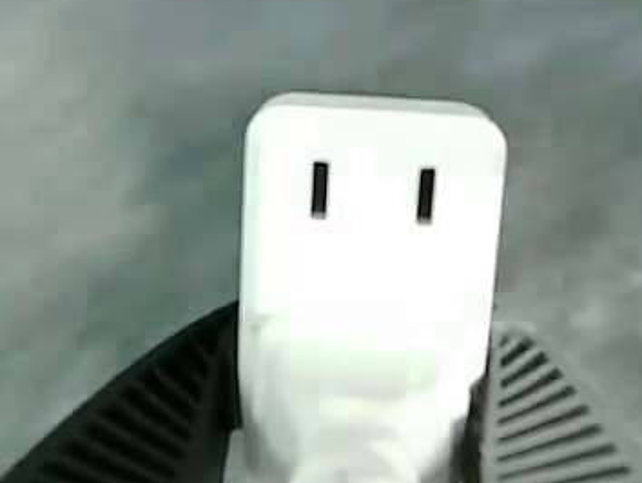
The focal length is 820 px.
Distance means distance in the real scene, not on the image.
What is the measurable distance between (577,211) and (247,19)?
5.4cm

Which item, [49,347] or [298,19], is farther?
[49,347]

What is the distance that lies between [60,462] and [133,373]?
18 millimetres

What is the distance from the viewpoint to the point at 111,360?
0.439 feet

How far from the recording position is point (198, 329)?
0.402ft

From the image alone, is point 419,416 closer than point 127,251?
Yes

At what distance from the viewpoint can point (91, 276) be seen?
5.00 inches

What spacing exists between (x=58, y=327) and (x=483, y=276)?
69 millimetres

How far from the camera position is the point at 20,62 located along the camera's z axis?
0.11 m

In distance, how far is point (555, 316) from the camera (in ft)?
0.41

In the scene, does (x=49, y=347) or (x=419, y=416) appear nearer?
(x=419, y=416)

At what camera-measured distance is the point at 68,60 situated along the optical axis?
11.2 centimetres

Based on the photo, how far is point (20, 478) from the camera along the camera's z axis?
3.60 inches

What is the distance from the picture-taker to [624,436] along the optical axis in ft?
0.31

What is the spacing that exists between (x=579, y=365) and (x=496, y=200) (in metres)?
0.04

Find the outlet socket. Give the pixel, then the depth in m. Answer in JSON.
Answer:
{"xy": [372, 224], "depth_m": 0.101}

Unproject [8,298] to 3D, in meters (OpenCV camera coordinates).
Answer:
(-0.049, 0.009, 0.130)

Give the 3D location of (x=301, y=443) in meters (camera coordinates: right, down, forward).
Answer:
(-0.002, 0.023, 0.095)
